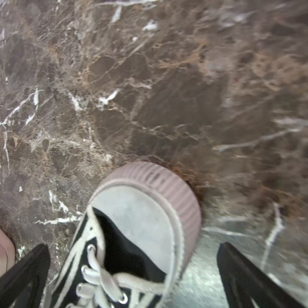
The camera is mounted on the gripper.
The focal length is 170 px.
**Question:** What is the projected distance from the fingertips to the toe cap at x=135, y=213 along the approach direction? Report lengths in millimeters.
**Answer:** Roughly 26 millimeters.

